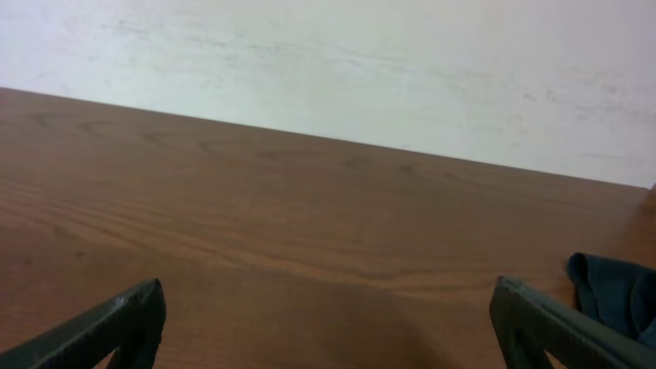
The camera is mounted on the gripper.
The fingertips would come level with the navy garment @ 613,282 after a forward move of 19 cm.
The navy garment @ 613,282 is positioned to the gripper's right.
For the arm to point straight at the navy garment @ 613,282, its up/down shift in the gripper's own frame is 16 cm down.
